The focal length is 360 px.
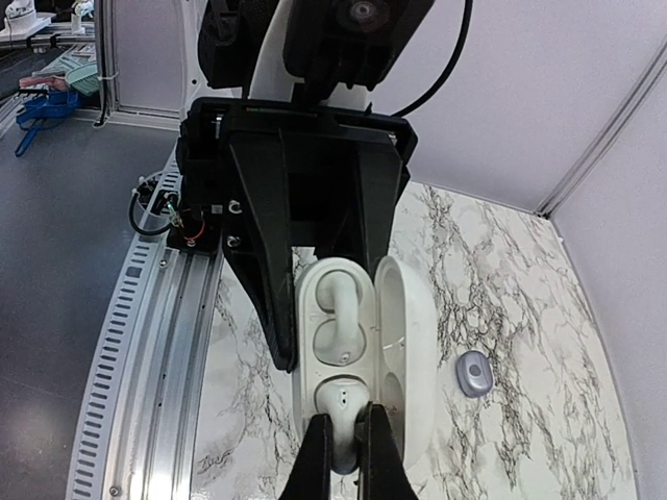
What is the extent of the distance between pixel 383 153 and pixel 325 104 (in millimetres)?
35

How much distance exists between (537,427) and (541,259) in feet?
1.181

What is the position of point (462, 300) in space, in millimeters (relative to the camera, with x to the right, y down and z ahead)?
(209, 81, 518)

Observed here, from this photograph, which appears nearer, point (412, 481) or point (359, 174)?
point (359, 174)

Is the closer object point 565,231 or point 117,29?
point 117,29

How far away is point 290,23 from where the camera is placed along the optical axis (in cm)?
9.6

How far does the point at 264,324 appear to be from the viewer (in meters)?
0.121

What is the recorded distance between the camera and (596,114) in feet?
1.972

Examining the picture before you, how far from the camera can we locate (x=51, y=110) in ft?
1.646

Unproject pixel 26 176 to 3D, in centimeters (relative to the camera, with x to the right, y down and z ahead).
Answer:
(-48.2, -11.4, 43.3)

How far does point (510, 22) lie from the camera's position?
18.87 inches

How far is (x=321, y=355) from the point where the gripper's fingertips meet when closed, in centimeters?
2.2

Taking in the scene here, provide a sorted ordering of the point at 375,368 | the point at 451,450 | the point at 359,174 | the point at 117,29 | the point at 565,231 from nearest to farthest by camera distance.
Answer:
1. the point at 375,368
2. the point at 359,174
3. the point at 451,450
4. the point at 117,29
5. the point at 565,231

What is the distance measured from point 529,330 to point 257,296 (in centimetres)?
54.4

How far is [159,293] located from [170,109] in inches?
15.53

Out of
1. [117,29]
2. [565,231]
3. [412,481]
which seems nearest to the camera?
[412,481]

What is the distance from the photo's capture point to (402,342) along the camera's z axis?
3.61 inches

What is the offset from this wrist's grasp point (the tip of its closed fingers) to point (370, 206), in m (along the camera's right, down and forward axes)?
(0.015, -0.066, 0.032)

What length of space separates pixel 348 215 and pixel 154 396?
1.026ft

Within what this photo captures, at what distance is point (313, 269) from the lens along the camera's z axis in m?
0.105

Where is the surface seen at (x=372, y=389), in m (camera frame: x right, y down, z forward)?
(0.014, 0.041, 0.098)

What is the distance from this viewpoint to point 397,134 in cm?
16.0

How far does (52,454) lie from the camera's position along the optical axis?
0.247m

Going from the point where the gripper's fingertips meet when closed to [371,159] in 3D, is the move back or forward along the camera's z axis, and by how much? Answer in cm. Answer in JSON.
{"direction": "forward", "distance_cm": 3.9}

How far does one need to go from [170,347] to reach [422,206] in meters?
0.476

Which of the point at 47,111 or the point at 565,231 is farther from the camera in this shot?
the point at 565,231

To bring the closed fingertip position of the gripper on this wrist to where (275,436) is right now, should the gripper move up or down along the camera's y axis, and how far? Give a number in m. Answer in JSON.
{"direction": "down", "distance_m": 0.144}
